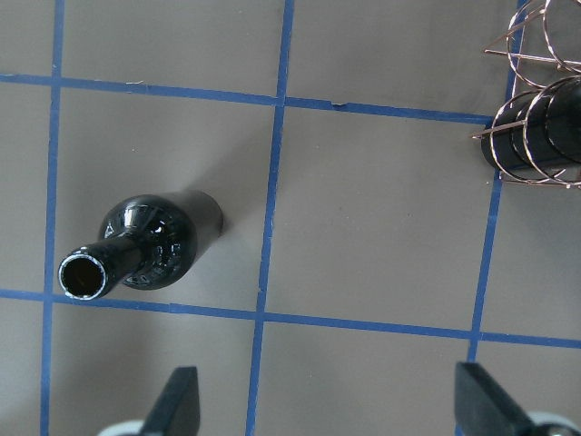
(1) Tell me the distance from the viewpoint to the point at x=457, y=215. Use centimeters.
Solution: 46.4cm.
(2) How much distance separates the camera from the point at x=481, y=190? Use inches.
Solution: 18.1in.
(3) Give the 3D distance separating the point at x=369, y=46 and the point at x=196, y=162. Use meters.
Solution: 0.222m.
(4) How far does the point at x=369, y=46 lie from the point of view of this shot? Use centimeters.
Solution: 44.4cm.
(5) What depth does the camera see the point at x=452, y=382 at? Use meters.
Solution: 0.485m.
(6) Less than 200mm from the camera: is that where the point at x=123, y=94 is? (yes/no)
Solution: No.
